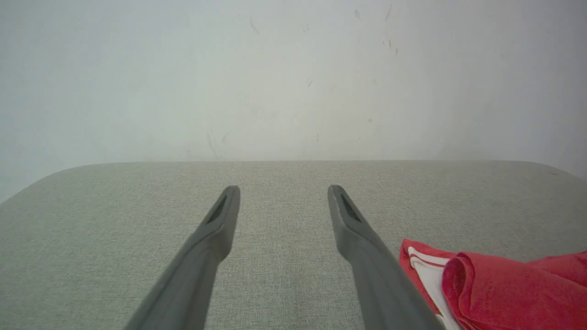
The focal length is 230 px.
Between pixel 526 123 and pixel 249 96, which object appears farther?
pixel 526 123

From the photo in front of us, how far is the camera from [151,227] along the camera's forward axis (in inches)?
10.00

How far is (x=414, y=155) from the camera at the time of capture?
60.2cm

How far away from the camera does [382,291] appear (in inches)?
2.25

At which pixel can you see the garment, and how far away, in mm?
[482, 280], 161 mm

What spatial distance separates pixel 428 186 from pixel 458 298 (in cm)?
19.8

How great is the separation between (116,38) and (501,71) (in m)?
0.830

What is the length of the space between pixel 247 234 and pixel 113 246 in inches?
5.44

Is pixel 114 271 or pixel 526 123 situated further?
pixel 526 123

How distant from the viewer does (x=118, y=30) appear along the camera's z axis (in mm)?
418

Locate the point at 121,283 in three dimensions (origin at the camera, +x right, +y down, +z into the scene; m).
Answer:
(-0.149, 0.110, 0.193)

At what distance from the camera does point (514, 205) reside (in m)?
0.292

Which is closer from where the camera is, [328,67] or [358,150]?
[328,67]

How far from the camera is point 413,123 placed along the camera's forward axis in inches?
21.87

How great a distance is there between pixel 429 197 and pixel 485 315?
6.80 inches

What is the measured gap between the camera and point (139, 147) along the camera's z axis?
1.804 ft

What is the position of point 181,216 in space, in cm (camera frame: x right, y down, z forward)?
(-13.2, 6.9, 27.1)

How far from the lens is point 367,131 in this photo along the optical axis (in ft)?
1.832
